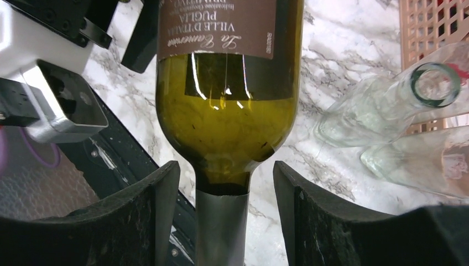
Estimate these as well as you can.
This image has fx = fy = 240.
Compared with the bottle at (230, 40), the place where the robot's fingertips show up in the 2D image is lower.
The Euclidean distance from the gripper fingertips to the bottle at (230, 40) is 8.0 cm.
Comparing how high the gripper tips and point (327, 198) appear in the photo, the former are higher.
